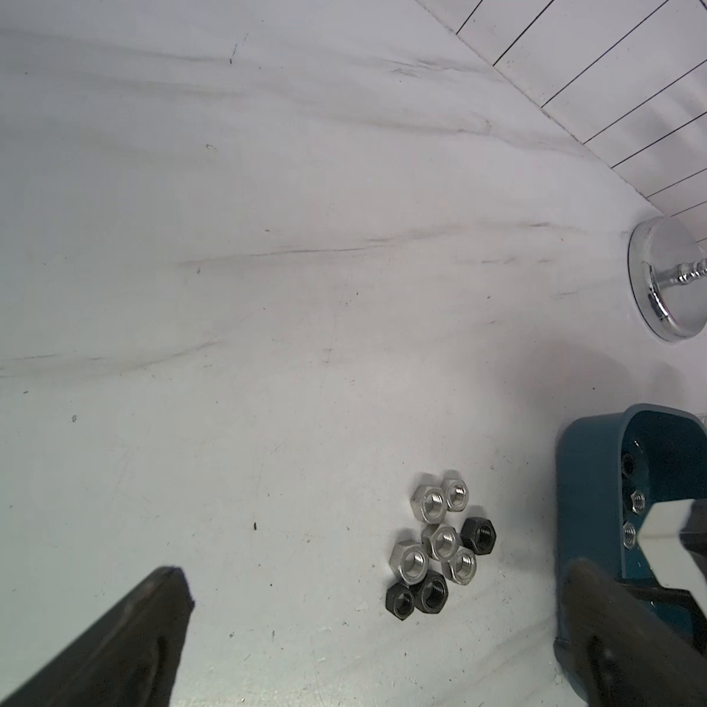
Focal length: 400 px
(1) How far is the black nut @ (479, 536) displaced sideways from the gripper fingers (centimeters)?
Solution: Estimate: 9.8cm to the right.
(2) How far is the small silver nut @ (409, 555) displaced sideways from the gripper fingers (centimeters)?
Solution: Estimate: 3.8cm to the right.
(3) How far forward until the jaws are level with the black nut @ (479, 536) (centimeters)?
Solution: 15.7cm more.
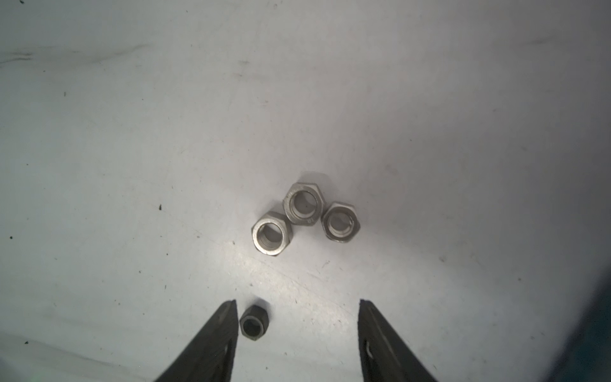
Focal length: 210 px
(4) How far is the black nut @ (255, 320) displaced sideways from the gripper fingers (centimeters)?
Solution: Estimate: 3.2cm to the left.
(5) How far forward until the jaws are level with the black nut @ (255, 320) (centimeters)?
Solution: 3.2cm more.
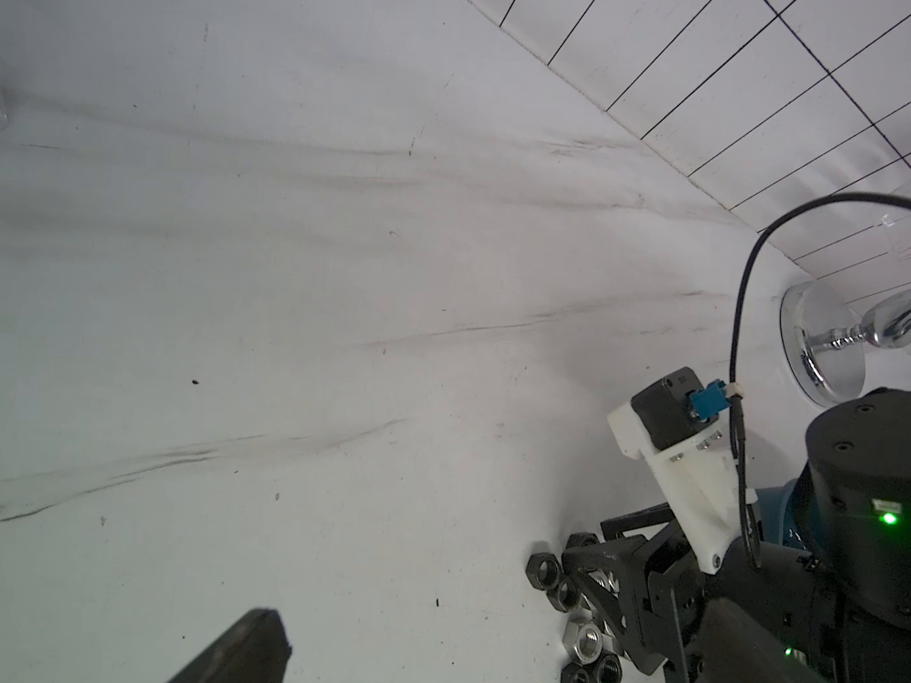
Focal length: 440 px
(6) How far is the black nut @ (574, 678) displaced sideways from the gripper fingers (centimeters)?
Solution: Estimate: 6.5cm to the right.
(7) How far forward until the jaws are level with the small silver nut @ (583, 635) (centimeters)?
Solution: 13.6cm more.
